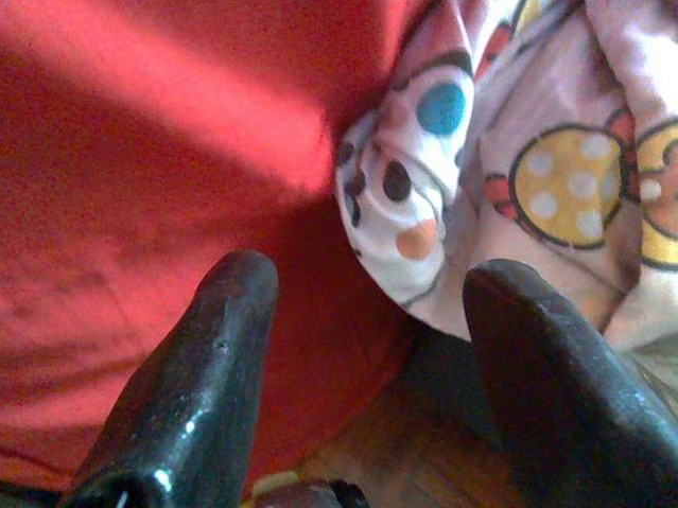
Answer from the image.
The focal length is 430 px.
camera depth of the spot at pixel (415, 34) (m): 0.229
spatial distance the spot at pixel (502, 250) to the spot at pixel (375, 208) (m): 0.084
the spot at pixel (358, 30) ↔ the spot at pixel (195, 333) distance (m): 0.174
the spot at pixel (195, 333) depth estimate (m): 0.066
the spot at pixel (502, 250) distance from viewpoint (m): 0.250
